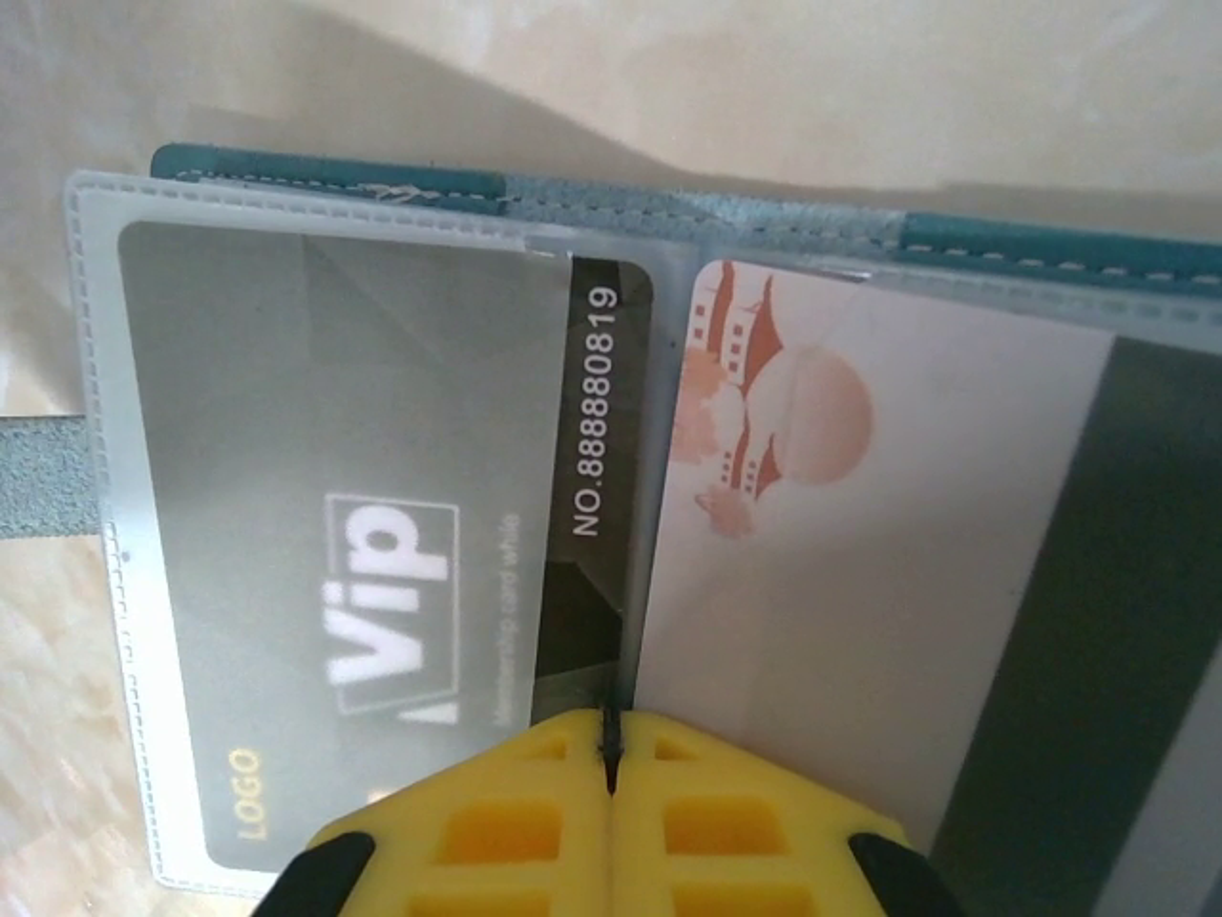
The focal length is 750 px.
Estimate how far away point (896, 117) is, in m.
0.069
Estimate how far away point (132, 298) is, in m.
0.075
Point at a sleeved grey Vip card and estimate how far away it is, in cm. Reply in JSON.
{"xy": [367, 411], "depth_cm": 7.8}
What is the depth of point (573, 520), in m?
0.081
